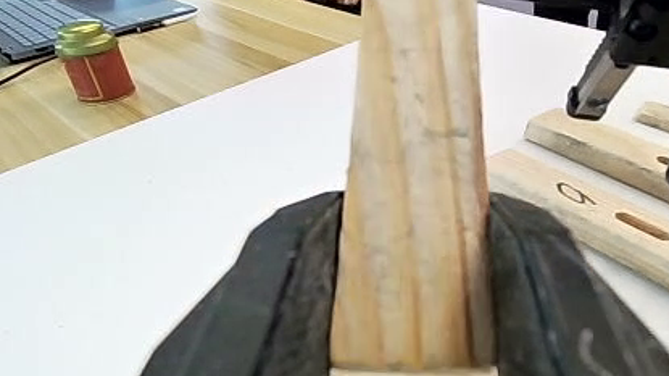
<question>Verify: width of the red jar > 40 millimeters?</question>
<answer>Yes.</answer>
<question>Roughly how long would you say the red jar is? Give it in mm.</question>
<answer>Around 79 millimeters.</answer>
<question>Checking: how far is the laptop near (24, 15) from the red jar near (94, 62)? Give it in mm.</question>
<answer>Around 330 millimeters.</answer>
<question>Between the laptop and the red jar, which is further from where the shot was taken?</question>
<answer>The laptop.</answer>
